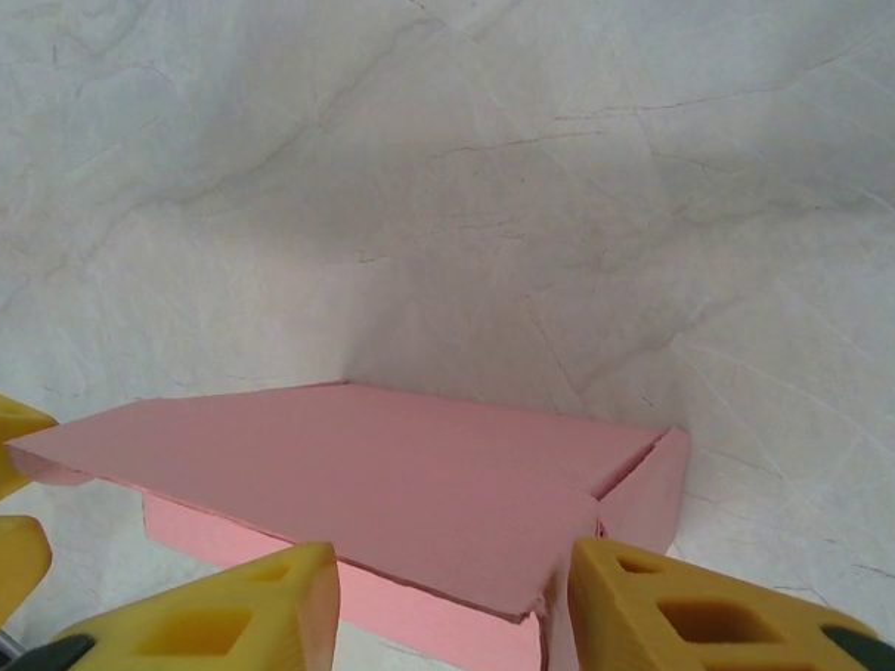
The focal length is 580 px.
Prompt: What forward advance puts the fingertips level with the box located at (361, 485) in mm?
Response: 36 mm

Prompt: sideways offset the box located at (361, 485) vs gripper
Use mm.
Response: 20 mm to the left

